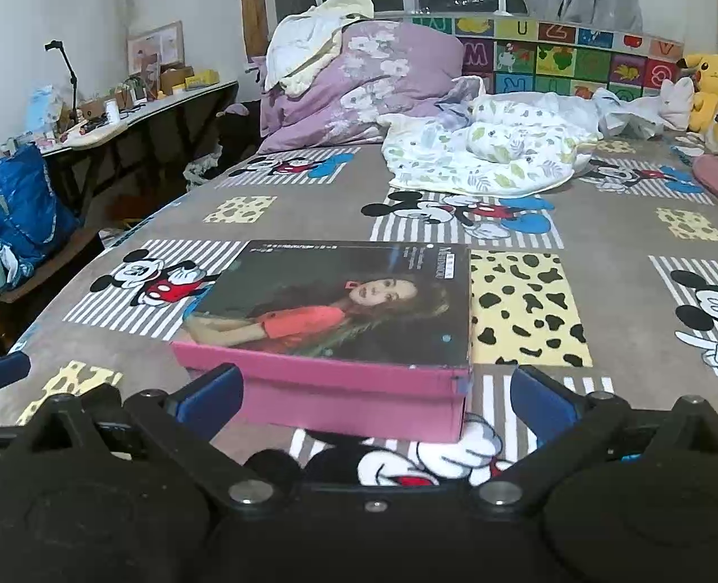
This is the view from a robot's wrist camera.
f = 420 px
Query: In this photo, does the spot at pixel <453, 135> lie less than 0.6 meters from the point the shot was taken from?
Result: No
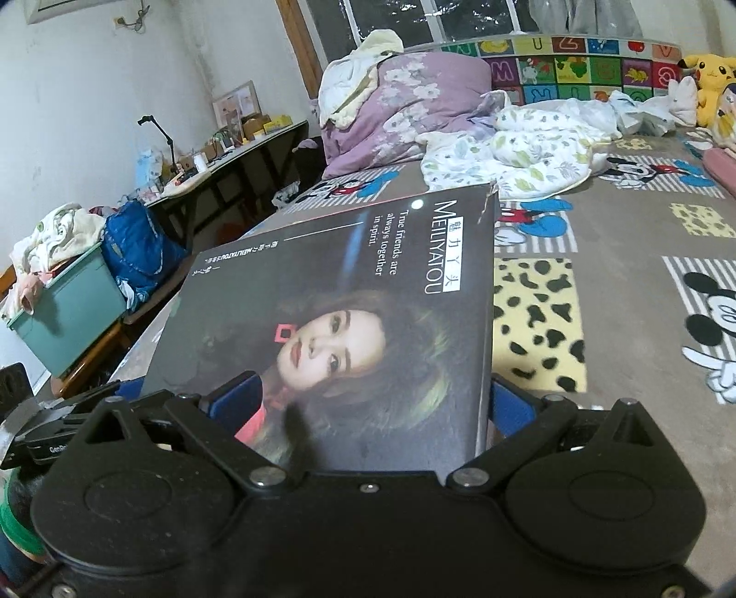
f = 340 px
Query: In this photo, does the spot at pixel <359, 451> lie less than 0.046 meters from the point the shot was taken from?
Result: No
